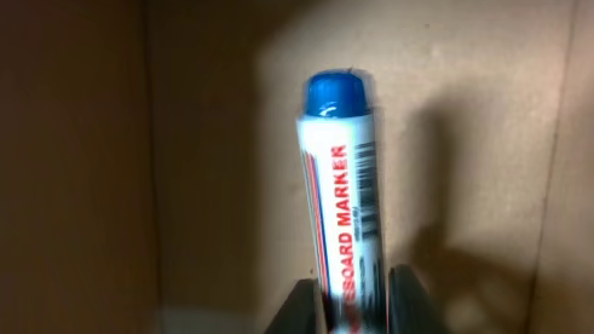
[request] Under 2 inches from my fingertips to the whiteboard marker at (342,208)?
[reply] yes
